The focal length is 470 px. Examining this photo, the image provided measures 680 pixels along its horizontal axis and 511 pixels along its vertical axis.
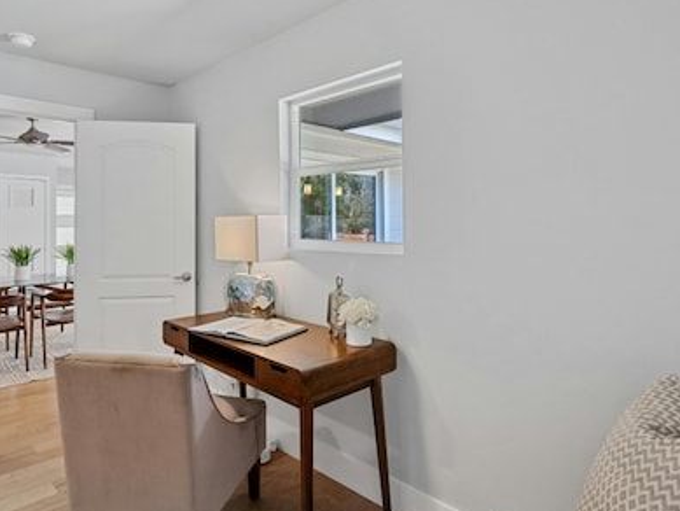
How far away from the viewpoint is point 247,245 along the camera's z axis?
2.41 m

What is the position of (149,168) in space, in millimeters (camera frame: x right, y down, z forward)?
(-1298, -594, 3091)

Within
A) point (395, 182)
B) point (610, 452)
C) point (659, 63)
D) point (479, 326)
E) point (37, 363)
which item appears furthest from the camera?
point (37, 363)

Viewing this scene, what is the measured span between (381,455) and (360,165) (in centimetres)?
130

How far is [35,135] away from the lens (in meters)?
3.78

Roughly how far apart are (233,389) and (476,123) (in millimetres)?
2154

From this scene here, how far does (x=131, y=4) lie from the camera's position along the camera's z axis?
2149 millimetres

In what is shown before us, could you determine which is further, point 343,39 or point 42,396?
point 42,396

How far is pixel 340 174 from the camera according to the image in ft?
7.99

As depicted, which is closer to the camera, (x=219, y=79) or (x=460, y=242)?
(x=460, y=242)

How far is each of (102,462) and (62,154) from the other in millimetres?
5707

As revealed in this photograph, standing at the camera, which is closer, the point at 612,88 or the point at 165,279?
the point at 612,88

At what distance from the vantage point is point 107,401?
4.77ft

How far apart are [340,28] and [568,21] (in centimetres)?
107

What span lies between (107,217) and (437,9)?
238 centimetres

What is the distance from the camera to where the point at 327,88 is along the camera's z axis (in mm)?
2343

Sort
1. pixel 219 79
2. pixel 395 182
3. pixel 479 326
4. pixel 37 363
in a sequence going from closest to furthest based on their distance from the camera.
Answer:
pixel 479 326, pixel 395 182, pixel 219 79, pixel 37 363

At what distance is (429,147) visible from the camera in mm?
1910

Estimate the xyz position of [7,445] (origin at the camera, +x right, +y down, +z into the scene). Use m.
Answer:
(-1.89, 1.07, 2.64)

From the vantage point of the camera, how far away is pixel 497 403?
5.82ft

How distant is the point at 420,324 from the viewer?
199cm

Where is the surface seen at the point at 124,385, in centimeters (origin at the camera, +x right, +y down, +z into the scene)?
(-66, 39, 143)

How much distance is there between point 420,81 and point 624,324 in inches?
45.4
